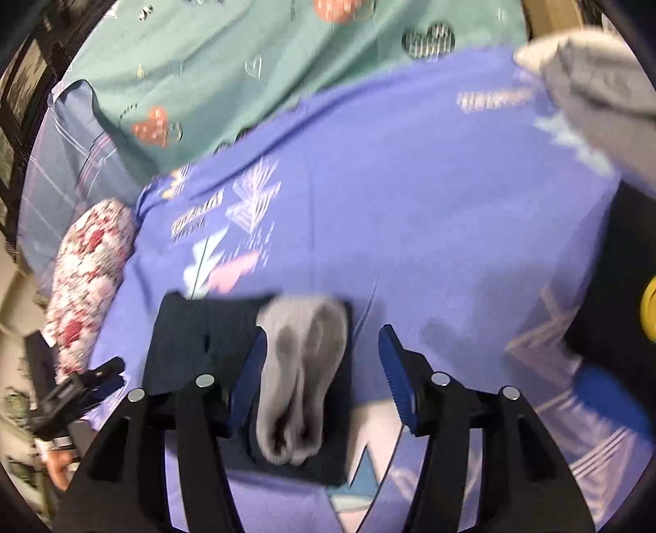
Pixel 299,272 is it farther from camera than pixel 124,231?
No.
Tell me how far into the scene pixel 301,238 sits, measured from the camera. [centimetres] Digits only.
29.4
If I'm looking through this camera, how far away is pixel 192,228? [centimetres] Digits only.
42.8
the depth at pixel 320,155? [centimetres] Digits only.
36.5
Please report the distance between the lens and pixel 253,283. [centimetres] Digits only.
28.8
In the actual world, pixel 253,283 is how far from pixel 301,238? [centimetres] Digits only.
7.8
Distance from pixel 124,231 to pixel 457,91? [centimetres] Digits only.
90.0
